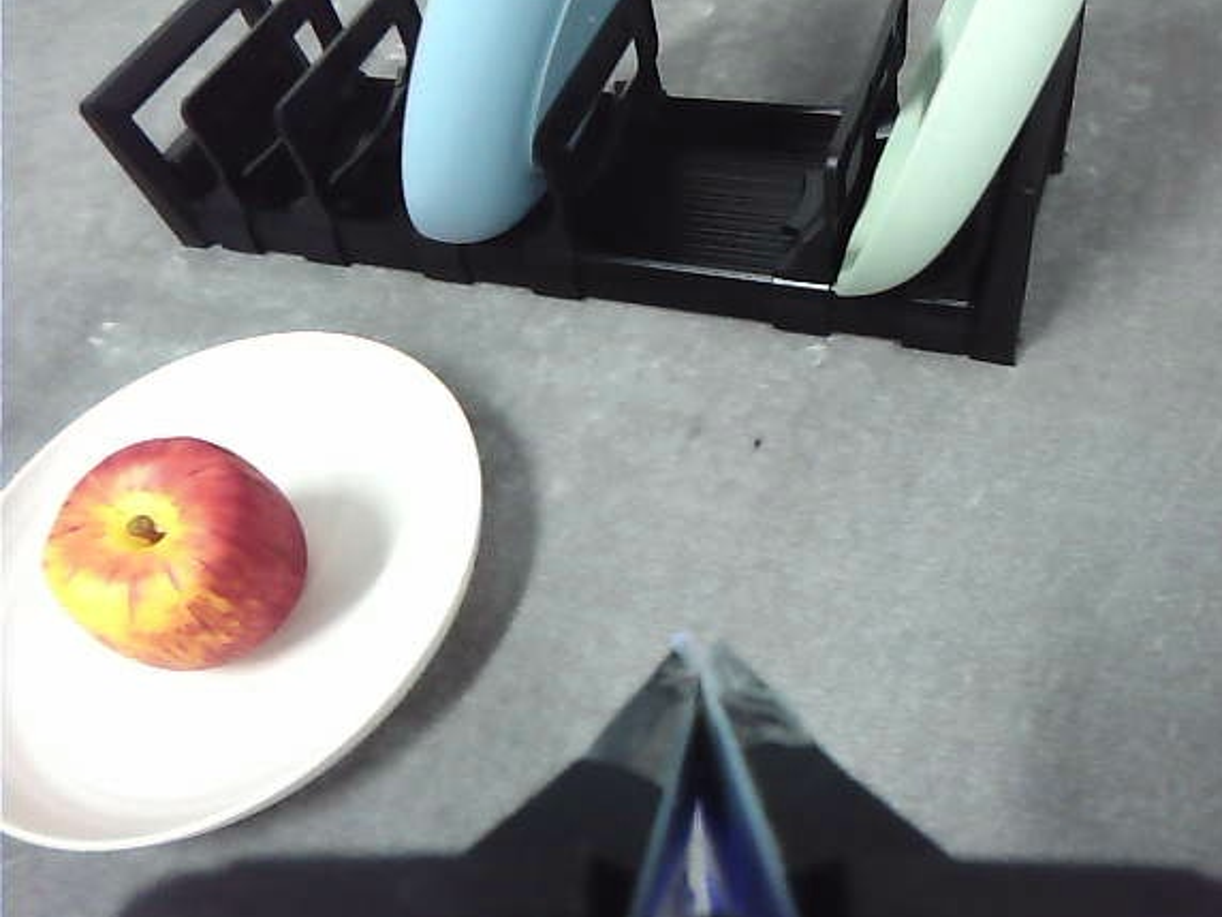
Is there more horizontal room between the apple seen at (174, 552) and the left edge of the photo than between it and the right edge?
No
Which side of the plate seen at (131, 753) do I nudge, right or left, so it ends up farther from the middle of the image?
Right
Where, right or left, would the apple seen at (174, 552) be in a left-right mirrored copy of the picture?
Right
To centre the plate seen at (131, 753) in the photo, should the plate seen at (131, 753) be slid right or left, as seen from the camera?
Right
